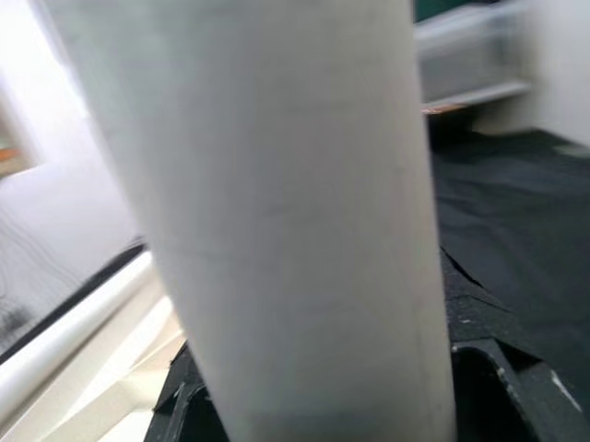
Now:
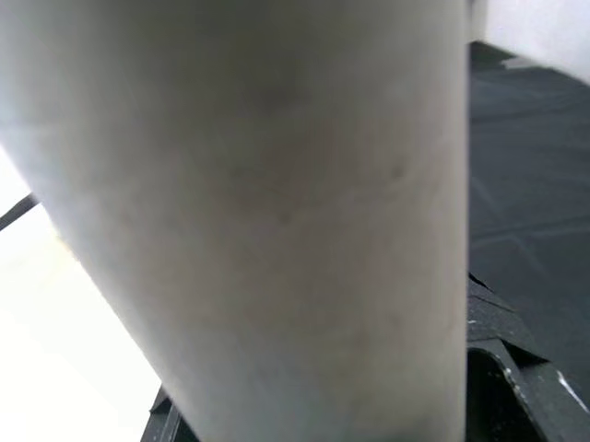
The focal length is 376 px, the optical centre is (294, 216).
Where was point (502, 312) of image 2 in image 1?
on the gripper
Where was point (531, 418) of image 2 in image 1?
on the gripper
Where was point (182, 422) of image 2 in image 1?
on the gripper
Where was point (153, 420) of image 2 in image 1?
on the gripper
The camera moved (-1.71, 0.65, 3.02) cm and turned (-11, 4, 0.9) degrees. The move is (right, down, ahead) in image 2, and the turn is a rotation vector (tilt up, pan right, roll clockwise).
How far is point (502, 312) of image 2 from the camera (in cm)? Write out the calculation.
In image 1: it moves with the camera, so can't triangulate
Estimated depth ~ 6.8 cm
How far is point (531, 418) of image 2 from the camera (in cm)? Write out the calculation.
In image 1: it moves with the camera, so can't triangulate
Estimated depth ~ 5.5 cm
